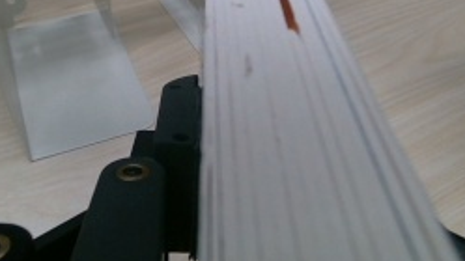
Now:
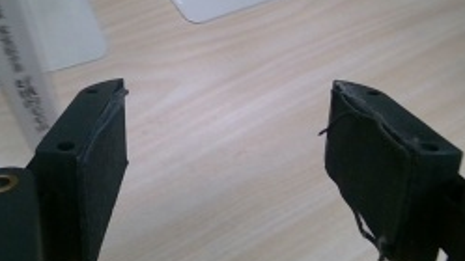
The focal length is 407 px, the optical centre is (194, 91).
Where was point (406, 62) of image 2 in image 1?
[438, 131]
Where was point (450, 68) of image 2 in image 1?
out of view
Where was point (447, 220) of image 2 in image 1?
on the gripper
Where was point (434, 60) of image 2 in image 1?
out of view
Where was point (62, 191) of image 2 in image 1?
on the gripper
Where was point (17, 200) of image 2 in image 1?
on the gripper
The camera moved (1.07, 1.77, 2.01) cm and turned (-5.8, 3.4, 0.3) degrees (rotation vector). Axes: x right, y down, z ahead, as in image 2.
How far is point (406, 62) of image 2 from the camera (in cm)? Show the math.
Match in image 1: (438, 131)
Lens distortion: small
With the camera's turn undone = (438, 131) rotated by (5.8, -3.4, -0.3) degrees = (405, 88)
Shift in y = 88 − 62 = 26 px
Pixels from centre = 88 − 91 = -3 px
Depth = (focal length × move down − pixels from centre × move ahead) ÷ shift = (407 × 1.77 − (-3) × 2.01) ÷ 26 = (720.39 − (-6.03)) ÷ 26 = 726.42 ÷ 26 = 27.9 cm
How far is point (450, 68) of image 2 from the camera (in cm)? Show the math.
Match in image 1: out of view, so can't triangulate
Estimated depth ≈ 27.8 cm
